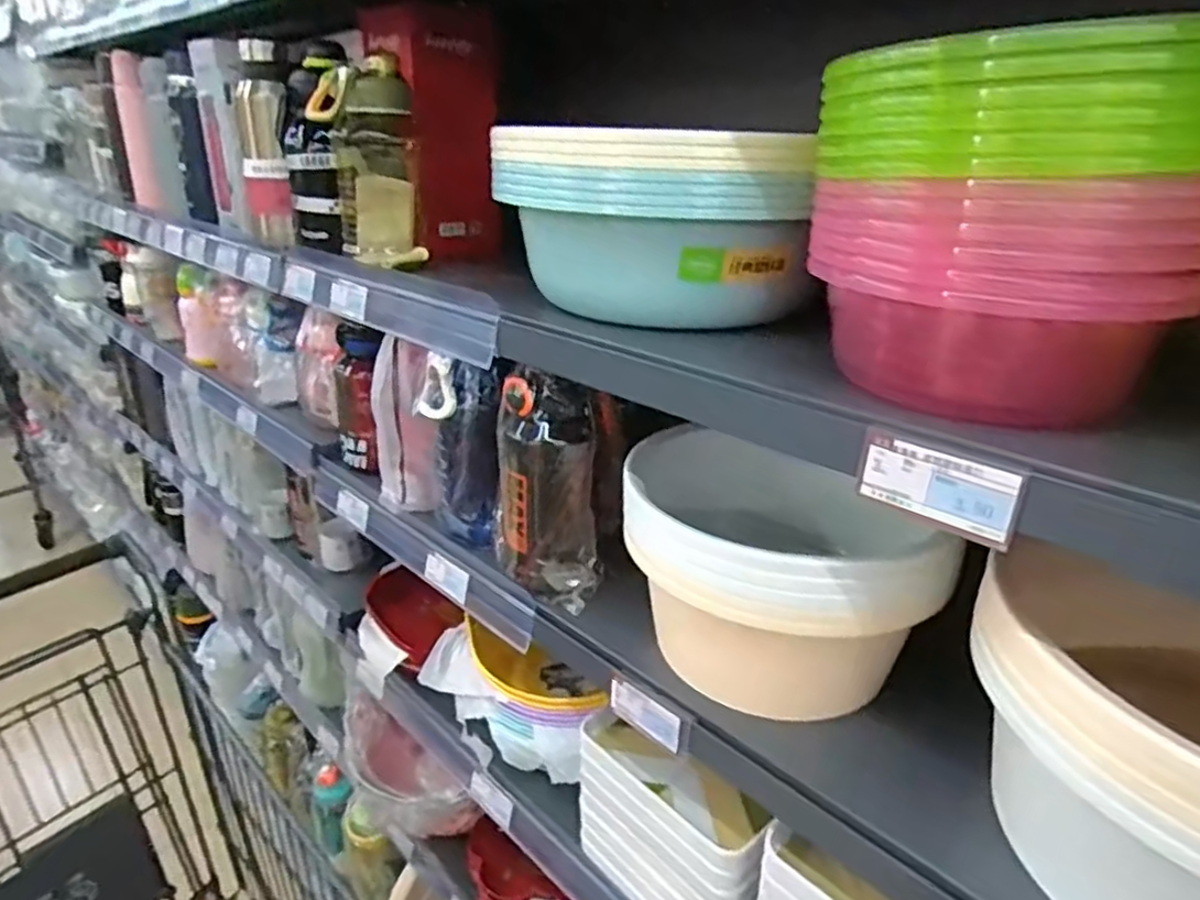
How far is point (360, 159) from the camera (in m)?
0.727
